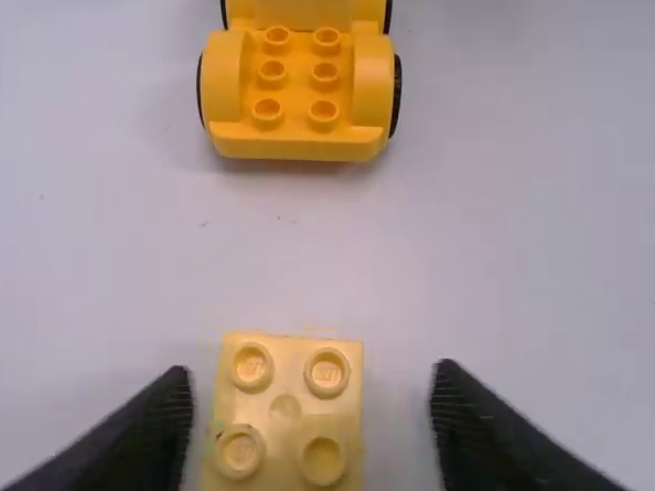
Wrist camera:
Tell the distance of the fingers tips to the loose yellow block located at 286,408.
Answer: 0.4in.
